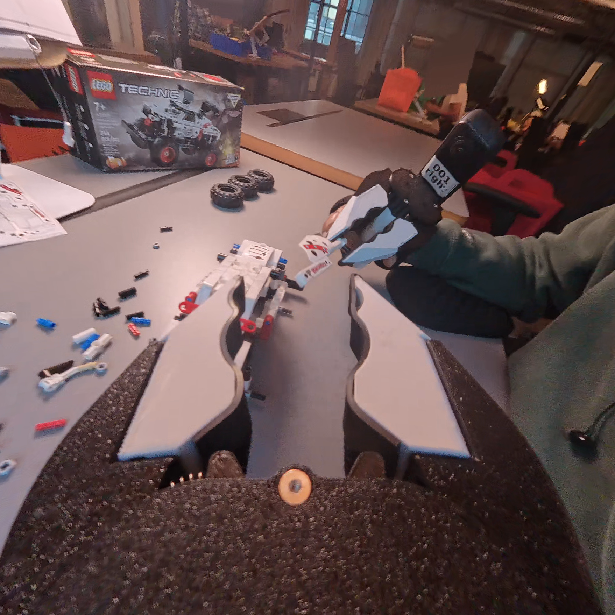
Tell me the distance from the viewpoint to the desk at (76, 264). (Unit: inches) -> 12.0 in
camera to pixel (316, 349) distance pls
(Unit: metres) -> 0.302 m
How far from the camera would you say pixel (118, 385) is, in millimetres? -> 76 mm
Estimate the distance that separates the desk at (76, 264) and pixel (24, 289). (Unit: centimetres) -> 5.3 cm
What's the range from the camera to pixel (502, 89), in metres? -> 4.623 m
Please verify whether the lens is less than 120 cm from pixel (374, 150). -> yes
